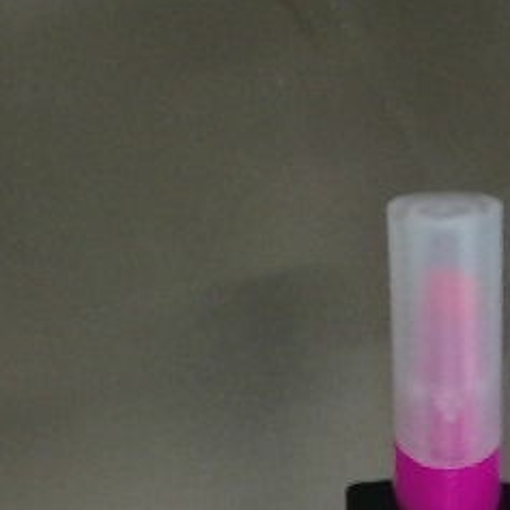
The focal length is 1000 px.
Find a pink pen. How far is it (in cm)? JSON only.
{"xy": [444, 235], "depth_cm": 14.0}
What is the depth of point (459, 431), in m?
0.142
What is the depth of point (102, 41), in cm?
17.3
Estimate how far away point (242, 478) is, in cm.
18.5
